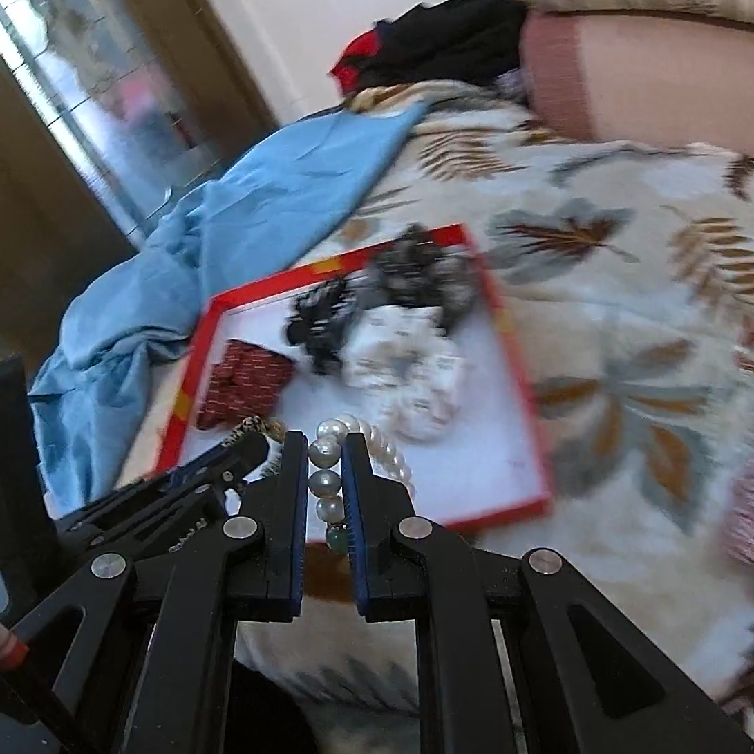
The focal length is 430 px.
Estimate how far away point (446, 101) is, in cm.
58.2
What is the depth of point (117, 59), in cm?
84.8
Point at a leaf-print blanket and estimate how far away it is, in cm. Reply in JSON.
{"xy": [634, 260], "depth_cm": 27.5}
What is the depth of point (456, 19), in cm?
58.6
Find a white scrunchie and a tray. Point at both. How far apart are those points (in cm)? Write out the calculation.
White scrunchie: at (419, 404), depth ~ 24.7 cm
Tray: at (484, 473), depth ~ 22.3 cm
Offset across the image ~ 5.2 cm
Depth offset = 24.7 - 22.3 = 2.4 cm
Distance = sqrt(offset across the image**2 + depth offset**2) = sqrt(5.2**2 + 2.4**2) = 5.7 cm
